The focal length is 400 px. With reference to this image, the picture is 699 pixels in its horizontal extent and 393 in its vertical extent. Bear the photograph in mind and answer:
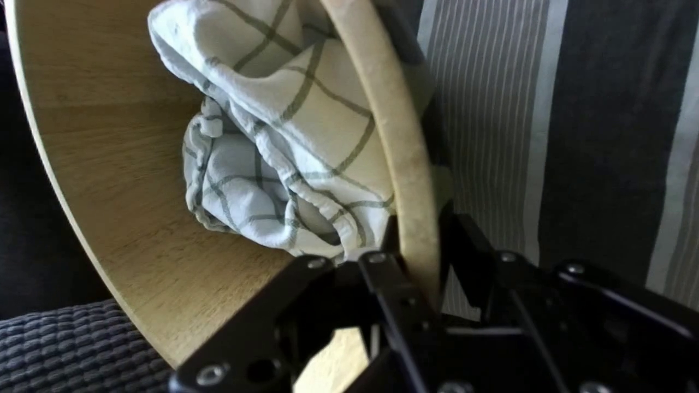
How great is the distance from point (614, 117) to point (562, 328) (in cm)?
20.5

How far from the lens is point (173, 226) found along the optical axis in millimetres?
297

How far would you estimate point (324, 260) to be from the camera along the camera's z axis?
12.4 centimetres

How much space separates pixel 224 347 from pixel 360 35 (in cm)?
9.1

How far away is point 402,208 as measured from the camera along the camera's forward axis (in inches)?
5.03

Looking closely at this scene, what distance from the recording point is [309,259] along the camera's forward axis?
0.122 meters

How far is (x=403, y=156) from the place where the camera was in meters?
0.122

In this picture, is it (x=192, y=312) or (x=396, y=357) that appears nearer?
(x=396, y=357)

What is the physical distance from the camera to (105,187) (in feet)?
0.910

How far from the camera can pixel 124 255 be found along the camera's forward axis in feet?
0.898

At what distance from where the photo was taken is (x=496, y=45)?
27.1cm

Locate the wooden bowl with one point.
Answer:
(120, 163)

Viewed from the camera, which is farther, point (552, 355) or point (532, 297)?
point (532, 297)

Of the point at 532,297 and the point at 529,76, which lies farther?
the point at 529,76

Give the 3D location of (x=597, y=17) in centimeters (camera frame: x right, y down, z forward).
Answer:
(14.5, -10.7, 23.7)

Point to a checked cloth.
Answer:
(295, 137)

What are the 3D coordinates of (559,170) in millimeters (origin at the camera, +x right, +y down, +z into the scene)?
(138, -18, 266)

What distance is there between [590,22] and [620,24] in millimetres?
16
